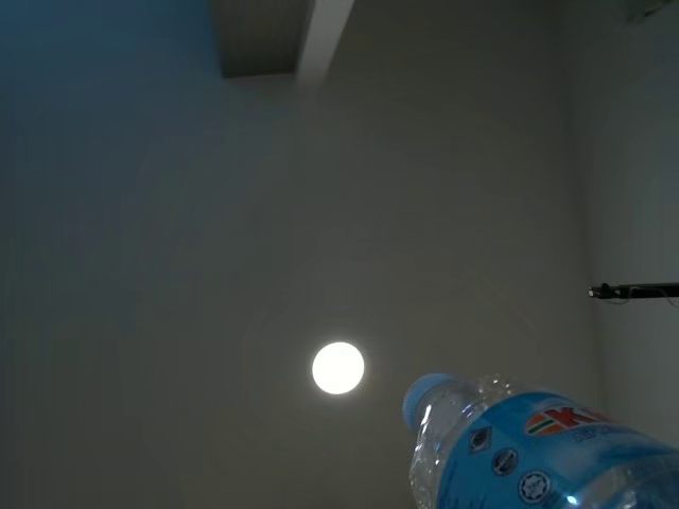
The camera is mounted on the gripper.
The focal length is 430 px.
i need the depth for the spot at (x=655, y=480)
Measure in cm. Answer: ~8.3 centimeters
